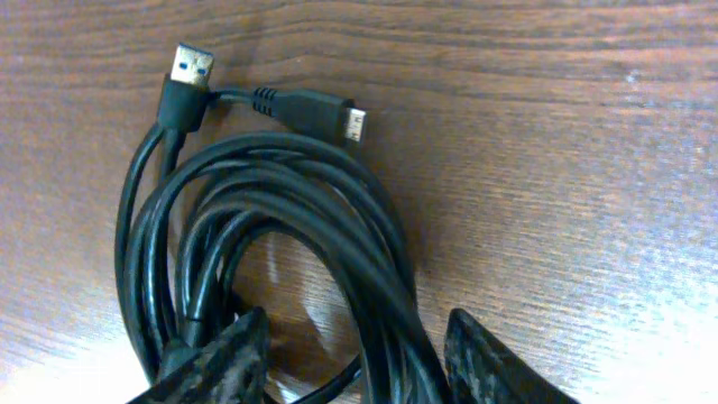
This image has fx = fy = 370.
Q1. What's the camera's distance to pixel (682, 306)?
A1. Approx. 0.099 metres

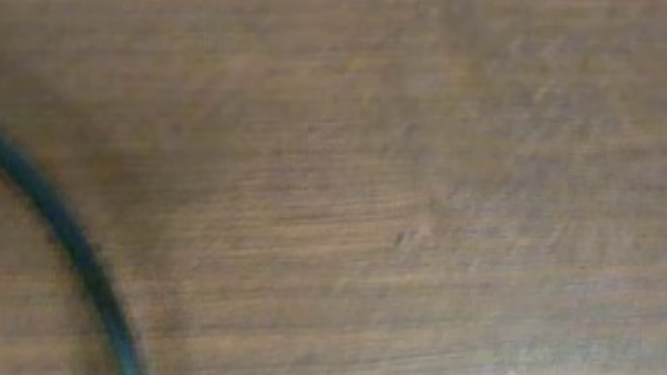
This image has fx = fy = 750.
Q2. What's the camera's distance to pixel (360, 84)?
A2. Approx. 0.161 metres

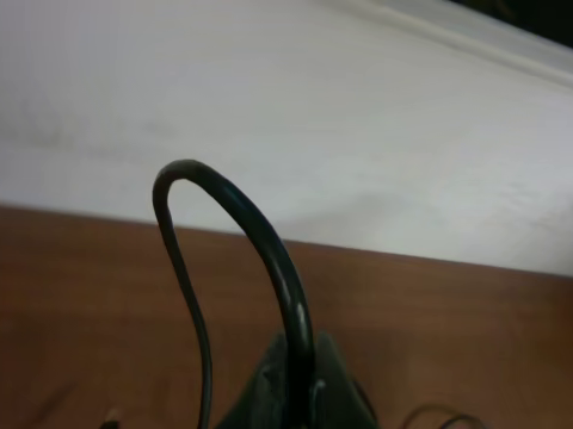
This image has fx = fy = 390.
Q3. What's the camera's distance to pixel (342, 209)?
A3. Approx. 0.599 metres

